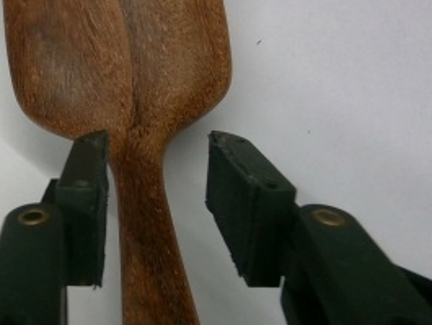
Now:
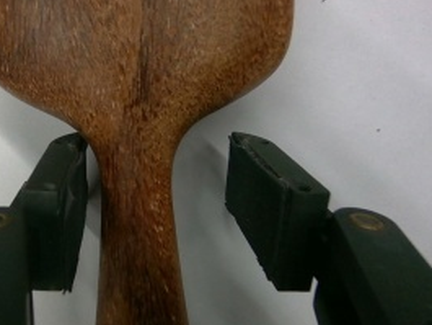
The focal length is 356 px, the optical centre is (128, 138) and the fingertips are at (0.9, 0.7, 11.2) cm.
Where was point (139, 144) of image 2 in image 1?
[139, 153]
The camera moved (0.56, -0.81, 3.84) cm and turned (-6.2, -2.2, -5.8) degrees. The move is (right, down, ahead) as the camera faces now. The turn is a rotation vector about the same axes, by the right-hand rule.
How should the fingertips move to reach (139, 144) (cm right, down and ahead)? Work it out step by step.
Same point in image 1: (139, 153)
Lens distortion: small
Without the rotation = (139, 153) rotated by (6.2, 2.2, 5.8) degrees = (153, 116)
Disparity in y = 116 - 144 = -28 px
Pixels from centre = 116 - 138 = -22 px
Depth = (focal length * move down - pixels from centre * move ahead) / disparity = (356 * (-0.81) - (-22) * 3.84) / (-28) = (-288.36 - (-84.48)) / (-28) = -203.88 / (-28) = 7.3 cm
Right of the camera = (x - centre x) * depth / focal length = (139 - 128) * 7.3 / 356 = 0.2 cm
Down from the camera = (y - centre y) * depth / focal length = (144 - 138) * 7.3 / 356 = 0.1 cm
Offset = (right, down, depth) - fingertips = (0.2, 0.1, 7.3) - (0.9, 0.7, 11.2) = (-0.7, -0.6, -3.9) cm
Would the fingertips close on that exact spot? maybe
